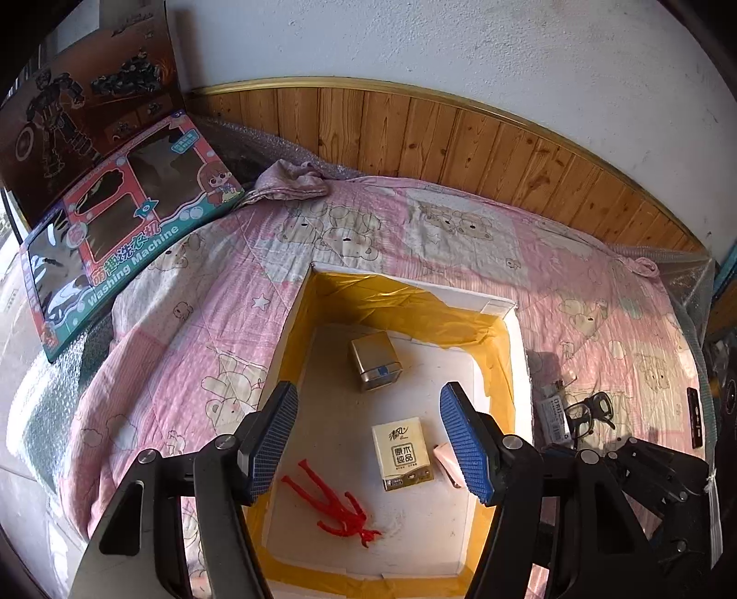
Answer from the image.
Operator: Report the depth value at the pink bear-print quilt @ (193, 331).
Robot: Somewhere near 13.8 inches.
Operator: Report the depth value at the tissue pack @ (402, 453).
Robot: Somewhere near 10.6 inches.
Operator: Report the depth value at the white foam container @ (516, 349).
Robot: Somewhere near 10.1 inches.
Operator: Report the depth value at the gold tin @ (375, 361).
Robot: Somewhere near 12.0 inches.
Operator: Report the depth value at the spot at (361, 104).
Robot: Somewhere near 17.7 inches.
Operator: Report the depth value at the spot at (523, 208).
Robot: Somewhere near 22.8 inches.
